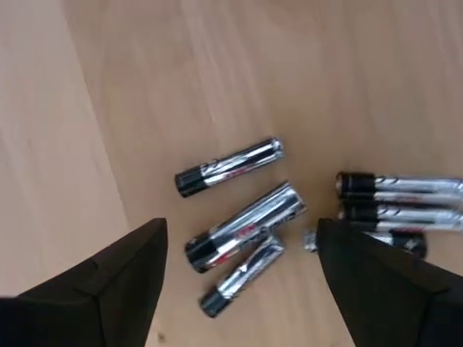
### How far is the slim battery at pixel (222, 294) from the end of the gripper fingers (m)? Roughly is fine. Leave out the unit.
0.03

